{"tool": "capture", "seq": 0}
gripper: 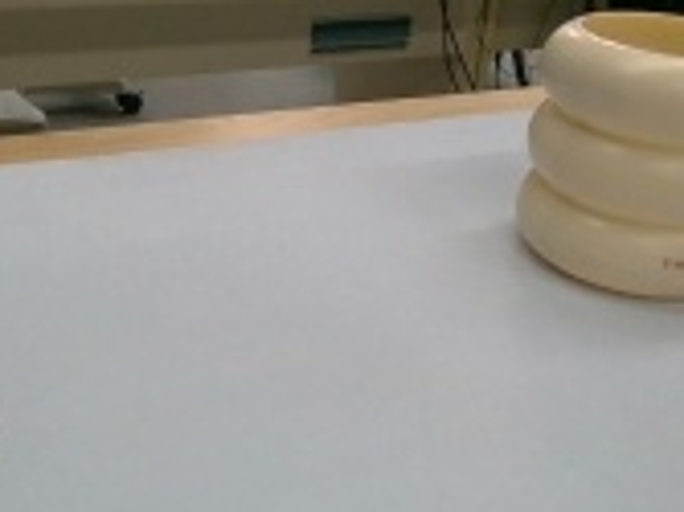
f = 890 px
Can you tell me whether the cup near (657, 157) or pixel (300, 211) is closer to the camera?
the cup near (657, 157)
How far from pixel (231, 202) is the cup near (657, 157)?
7.6 inches
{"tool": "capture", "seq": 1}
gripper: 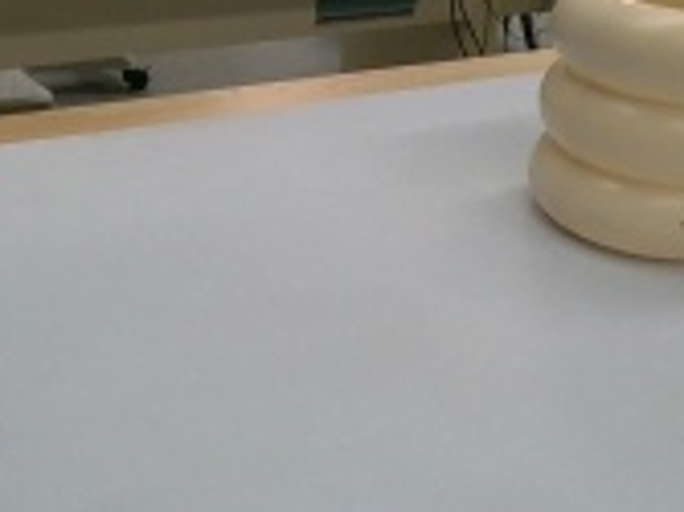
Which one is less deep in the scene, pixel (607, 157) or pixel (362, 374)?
pixel (362, 374)
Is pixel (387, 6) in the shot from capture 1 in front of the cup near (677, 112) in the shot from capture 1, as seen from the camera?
no
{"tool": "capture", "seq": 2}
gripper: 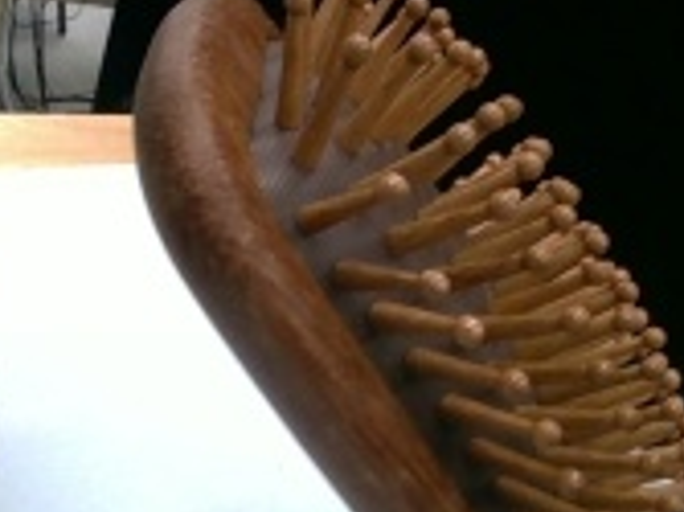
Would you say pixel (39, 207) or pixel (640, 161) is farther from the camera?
pixel (640, 161)
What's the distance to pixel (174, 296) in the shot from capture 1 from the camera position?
12.9 inches
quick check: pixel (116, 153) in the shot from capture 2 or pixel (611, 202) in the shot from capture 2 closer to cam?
pixel (116, 153) in the shot from capture 2
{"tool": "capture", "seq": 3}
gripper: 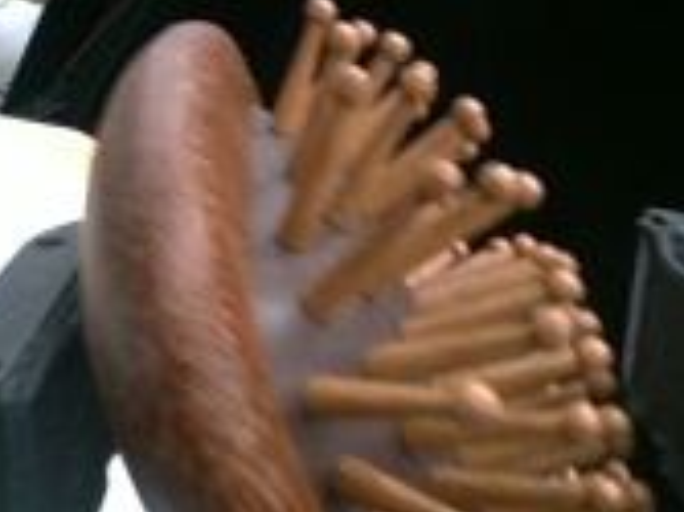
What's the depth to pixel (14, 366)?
2.8 inches
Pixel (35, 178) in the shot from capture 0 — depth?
17.1 inches
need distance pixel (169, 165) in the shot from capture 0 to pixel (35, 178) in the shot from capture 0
2.7 inches
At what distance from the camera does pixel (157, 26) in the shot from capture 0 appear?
59.0 inches
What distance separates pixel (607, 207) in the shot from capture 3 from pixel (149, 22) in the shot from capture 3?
29.3 inches
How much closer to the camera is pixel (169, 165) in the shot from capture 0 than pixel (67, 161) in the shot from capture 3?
3.1 inches
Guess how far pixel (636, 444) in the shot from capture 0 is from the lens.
11.4 inches
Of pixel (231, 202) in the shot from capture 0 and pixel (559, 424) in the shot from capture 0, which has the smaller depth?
pixel (559, 424) in the shot from capture 0
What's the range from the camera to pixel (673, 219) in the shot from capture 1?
13.7 inches
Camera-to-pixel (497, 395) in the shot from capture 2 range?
4.5 inches
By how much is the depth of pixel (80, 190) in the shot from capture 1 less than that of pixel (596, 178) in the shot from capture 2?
34.2 inches
